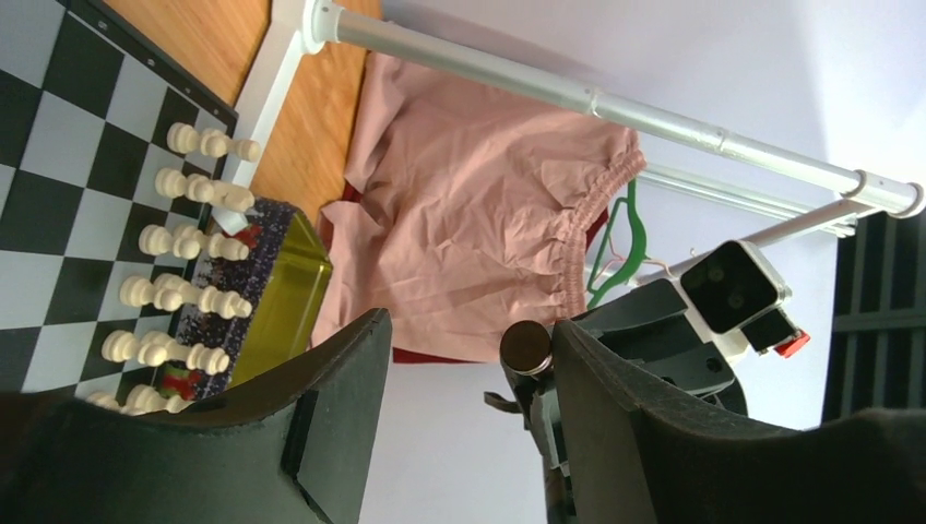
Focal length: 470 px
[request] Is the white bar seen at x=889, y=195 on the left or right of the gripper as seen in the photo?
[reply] Right.
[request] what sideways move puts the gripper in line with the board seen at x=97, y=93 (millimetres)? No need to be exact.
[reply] Left 163 millimetres.
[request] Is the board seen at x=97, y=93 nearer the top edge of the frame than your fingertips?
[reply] Yes.
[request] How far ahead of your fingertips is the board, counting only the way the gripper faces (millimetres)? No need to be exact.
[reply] 102 millimetres.
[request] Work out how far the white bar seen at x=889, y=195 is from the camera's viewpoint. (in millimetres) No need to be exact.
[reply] 398 millimetres.
